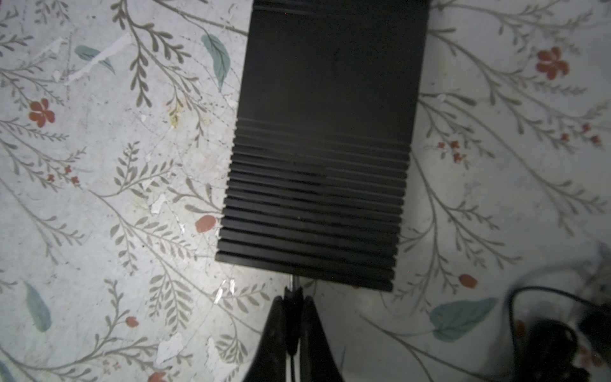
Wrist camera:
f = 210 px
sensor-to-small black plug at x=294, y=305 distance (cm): 8.5
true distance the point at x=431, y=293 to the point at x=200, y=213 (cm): 11.8
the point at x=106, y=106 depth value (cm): 11.0
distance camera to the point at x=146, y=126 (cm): 10.9
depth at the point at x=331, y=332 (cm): 10.4
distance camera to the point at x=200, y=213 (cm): 10.8
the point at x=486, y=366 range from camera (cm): 10.1
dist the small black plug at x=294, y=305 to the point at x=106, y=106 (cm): 13.0
